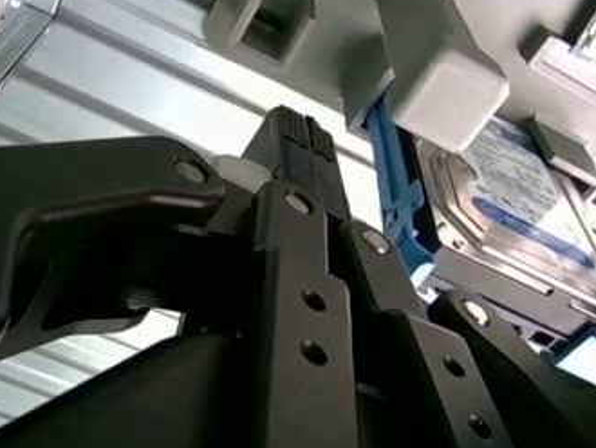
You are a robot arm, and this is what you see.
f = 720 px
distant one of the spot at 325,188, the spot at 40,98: The spot at 40,98
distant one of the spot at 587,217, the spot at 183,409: The spot at 587,217
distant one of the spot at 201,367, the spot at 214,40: The spot at 214,40
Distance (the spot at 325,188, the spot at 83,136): 280mm
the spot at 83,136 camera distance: 391mm
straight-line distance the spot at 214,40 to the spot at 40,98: 103mm
